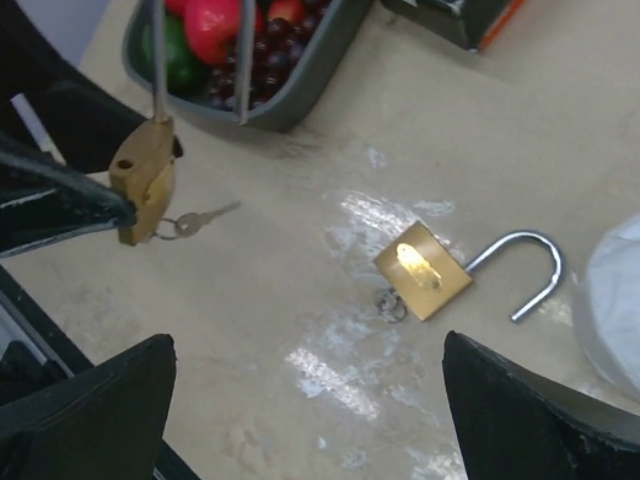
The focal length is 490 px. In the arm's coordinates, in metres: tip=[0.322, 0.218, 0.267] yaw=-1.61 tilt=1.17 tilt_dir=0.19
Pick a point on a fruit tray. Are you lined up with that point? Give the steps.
Fruit tray: at (331, 23)
Spot straight below the gripper: (464, 379)
Offset right in the picture ≈ -0.073 m
Offset up in the picture ≈ 0.290 m
Picture right, in the arm's axes = (cos(yaw), sin(yaw)) = (cos(-1.61), sin(-1.61)) = (-0.039, -0.999)
Picture up, in the arm's axes = (-sin(yaw), cos(yaw)) = (0.999, -0.039)
Move = offset right × picture right + offset up × picture up = -0.073 × (-0.039, -0.999) + 0.290 × (0.999, -0.039) = (0.293, 0.062) m
New position = tip + move = (0.322, 0.218) + (0.293, 0.062) = (0.615, 0.280) m
Length of the move = √(0.293² + 0.062²) = 0.299 m
Lined up (within 0.02 m)? 0.299 ≥ 0.02, so no
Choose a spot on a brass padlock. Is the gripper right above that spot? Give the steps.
Brass padlock: at (423, 273)
Spot straight below the gripper: (464, 379)
Offset right in the picture ≈ -0.022 m
Offset up in the picture ≈ 0.081 m
Picture right, in the arm's axes = (cos(yaw), sin(yaw)) = (cos(-1.61), sin(-1.61)) = (-0.039, -0.999)
Picture up, in the arm's axes = (-sin(yaw), cos(yaw)) = (0.999, -0.039)
Move = offset right × picture right + offset up × picture up = -0.022 × (-0.039, -0.999) + 0.081 × (0.999, -0.039) = (0.082, 0.019) m
New position = tip + move = (0.322, 0.218) + (0.082, 0.019) = (0.404, 0.237) m
Length of the move = √(0.082² + 0.019²) = 0.084 m
Lined up (within 0.02 m)? 0.084 ≥ 0.02, so no
